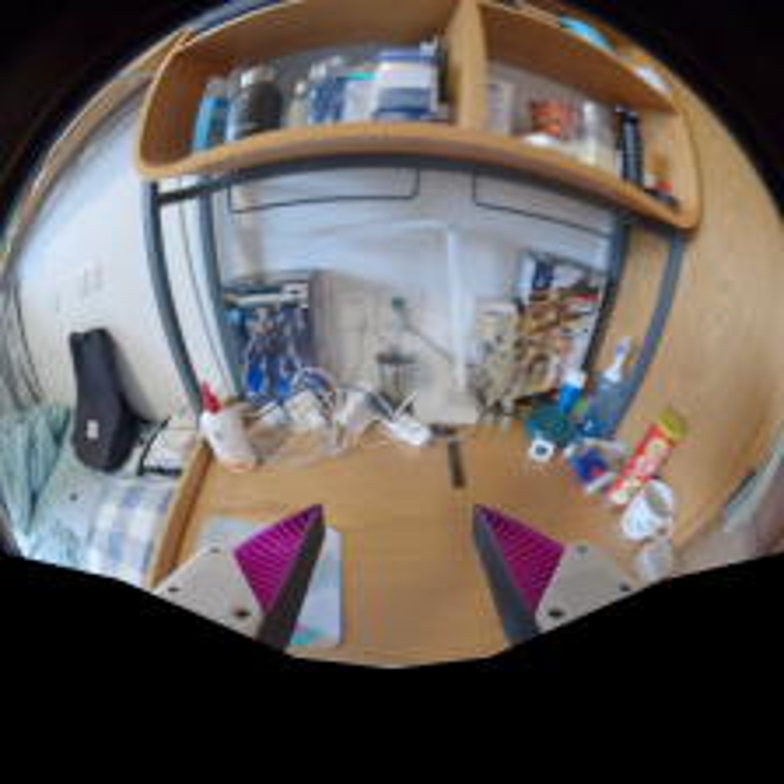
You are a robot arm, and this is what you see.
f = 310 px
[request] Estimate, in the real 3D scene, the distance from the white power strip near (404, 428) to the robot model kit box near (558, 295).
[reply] approx. 41.3 centimetres
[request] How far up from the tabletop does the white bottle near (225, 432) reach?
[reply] approx. 18.4 centimetres
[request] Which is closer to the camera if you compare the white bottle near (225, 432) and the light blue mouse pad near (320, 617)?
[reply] the light blue mouse pad
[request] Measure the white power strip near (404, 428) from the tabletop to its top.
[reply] approx. 5.3 centimetres
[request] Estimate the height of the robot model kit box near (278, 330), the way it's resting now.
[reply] approx. 30.5 centimetres
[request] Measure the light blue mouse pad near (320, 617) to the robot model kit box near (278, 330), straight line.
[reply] approx. 51.1 centimetres
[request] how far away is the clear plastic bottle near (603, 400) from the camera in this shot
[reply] approx. 56.5 centimetres
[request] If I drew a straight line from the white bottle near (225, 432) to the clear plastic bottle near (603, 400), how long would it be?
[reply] approx. 76.8 centimetres
